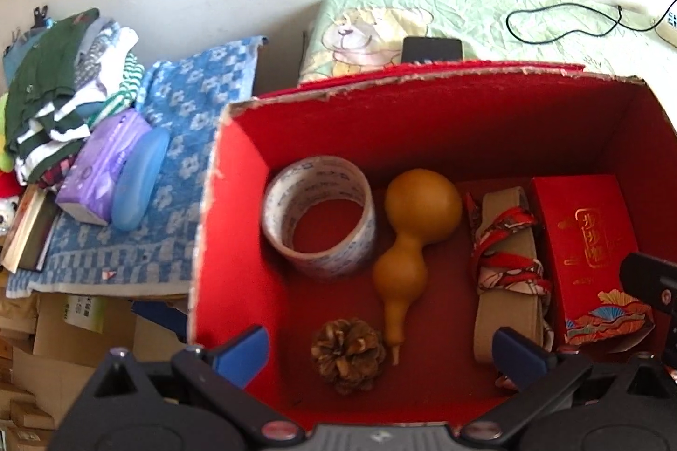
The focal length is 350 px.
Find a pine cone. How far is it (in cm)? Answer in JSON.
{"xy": [348, 354], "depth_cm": 20.9}
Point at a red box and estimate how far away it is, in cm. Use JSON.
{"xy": [466, 121], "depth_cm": 21.7}
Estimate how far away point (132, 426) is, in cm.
4.9
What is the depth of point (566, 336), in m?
0.194
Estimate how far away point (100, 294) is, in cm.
30.8
